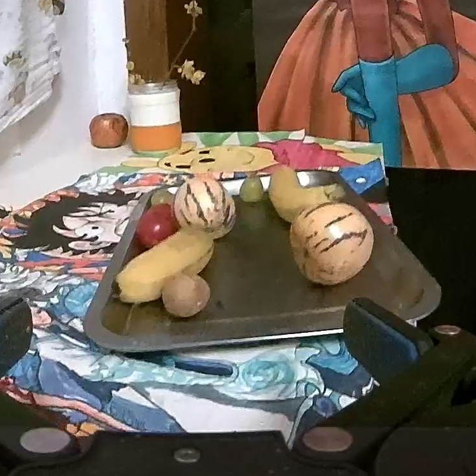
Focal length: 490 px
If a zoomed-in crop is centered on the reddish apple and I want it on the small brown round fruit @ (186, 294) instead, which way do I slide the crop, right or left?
right
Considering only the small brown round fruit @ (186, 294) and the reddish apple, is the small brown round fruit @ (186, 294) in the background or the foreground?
the foreground
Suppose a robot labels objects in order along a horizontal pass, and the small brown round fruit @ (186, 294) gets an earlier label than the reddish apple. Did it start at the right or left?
right
